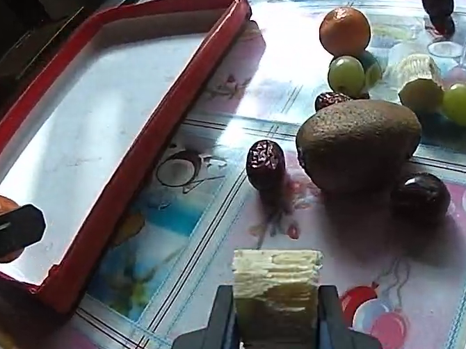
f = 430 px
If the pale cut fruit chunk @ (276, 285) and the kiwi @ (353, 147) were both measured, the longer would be the kiwi.
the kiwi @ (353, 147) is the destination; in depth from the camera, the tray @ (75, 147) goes closer
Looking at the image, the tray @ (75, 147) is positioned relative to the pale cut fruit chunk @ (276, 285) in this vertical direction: up.
